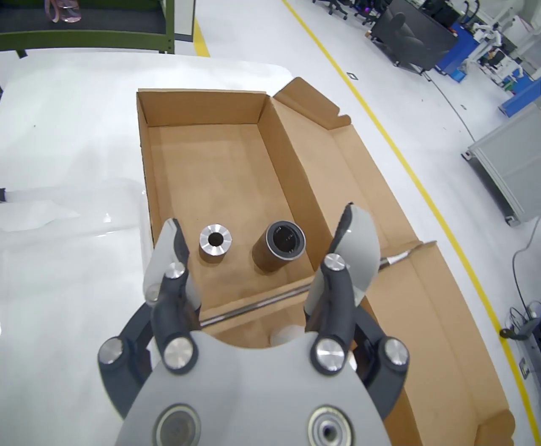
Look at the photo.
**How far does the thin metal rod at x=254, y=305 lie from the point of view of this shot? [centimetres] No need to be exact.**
21 centimeters

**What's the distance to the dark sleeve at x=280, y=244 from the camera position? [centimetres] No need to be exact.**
26 centimeters

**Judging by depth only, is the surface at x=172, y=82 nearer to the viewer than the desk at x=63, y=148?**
nope

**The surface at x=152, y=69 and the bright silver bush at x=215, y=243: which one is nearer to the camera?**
the bright silver bush at x=215, y=243

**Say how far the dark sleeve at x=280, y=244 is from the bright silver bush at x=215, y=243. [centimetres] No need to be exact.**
8 centimeters

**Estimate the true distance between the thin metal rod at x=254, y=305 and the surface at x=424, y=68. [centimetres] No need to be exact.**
446 centimeters

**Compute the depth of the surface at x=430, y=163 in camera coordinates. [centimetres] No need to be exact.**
182 centimeters

